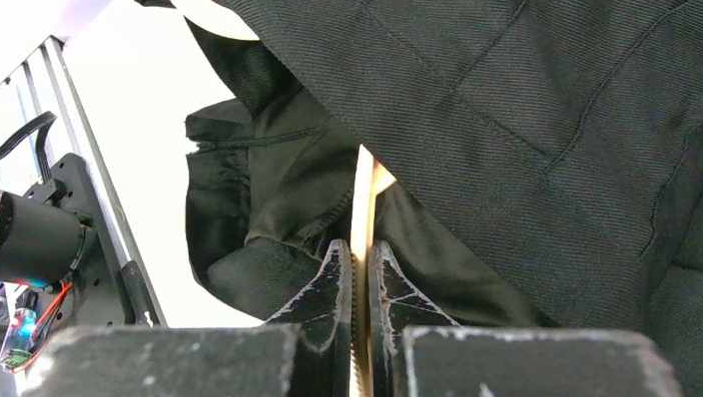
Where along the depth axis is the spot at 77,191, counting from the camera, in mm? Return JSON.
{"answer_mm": 381}
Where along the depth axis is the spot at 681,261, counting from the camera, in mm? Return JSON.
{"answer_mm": 181}
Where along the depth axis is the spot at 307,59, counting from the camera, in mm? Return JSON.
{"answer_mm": 136}
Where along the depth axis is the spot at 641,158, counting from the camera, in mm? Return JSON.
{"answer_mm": 145}
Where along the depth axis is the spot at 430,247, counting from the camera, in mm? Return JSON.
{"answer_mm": 219}
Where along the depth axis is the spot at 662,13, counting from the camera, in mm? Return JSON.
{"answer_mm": 154}
